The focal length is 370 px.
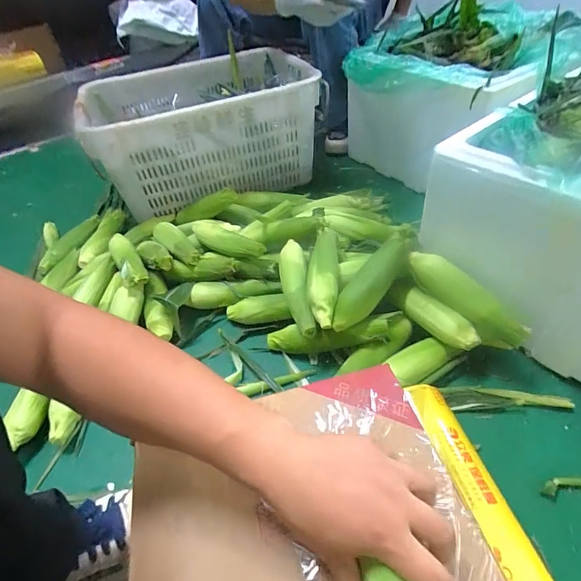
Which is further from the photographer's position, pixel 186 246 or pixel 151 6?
pixel 151 6

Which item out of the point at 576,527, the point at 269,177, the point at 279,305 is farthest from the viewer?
the point at 269,177

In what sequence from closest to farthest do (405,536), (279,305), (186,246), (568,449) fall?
(405,536), (568,449), (279,305), (186,246)

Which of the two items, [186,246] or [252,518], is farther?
[186,246]

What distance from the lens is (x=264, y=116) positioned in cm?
95.4

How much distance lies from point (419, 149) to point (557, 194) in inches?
30.80

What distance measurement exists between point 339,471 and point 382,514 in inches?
1.61

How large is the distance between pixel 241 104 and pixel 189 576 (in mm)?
918

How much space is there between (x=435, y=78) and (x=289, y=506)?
914 millimetres

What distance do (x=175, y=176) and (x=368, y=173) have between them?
1.917ft

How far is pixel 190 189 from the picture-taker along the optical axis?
100.2cm

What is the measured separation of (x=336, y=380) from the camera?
43.3 centimetres

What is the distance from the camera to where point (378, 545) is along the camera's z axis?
25.8 centimetres

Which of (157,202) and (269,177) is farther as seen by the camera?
(269,177)

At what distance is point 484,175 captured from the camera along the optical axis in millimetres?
570

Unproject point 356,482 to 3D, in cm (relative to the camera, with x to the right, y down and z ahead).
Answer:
(5.0, 14.4, 28.0)

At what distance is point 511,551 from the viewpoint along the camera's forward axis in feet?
1.30

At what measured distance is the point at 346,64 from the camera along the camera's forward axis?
979 millimetres

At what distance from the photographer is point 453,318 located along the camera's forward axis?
0.61 meters

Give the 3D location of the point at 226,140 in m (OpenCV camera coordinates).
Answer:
(-0.171, -0.401, 0.992)

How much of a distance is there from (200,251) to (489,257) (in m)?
0.61

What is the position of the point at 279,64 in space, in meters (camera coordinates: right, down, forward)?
(-0.039, -0.768, 1.269)

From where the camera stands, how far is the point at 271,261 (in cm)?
78.9
